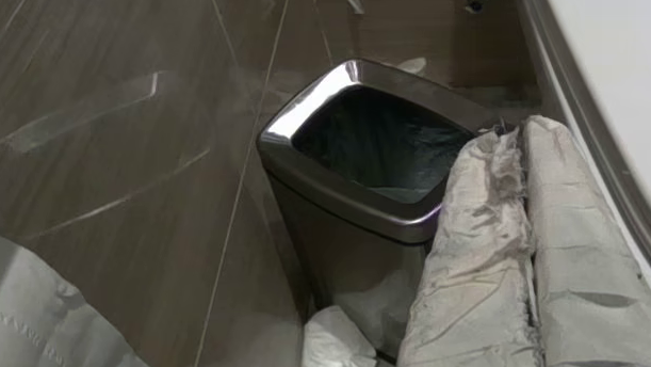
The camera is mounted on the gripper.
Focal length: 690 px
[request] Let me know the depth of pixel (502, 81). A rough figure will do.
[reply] 1.11m
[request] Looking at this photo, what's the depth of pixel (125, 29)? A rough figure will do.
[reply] 0.51m
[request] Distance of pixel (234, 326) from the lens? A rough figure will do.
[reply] 0.68m
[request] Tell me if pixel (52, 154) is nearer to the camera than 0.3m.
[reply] no
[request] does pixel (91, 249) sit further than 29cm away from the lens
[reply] yes
